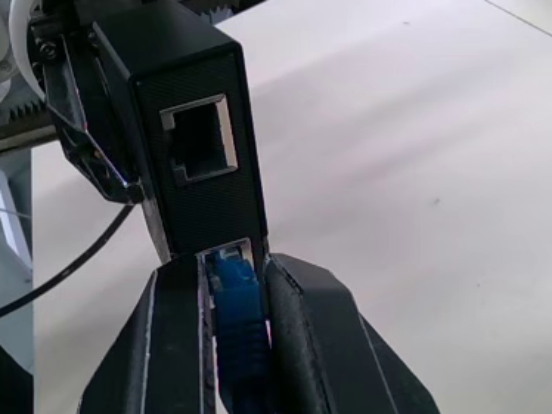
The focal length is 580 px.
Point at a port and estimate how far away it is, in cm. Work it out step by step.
Pixel: (199, 136)
Edge pixels: (192, 102), (208, 177)
Size in the image = sqrt((208 - 192)^2 + (177 - 102)^2) = 77 px
Actual size: about 1.5 cm
Distance from the camera = focal length * actual size / size in the image = 580 * 1.5 / 77 = 11.3 cm
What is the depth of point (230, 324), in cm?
8.5
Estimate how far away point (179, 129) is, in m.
0.111
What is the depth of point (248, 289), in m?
0.089
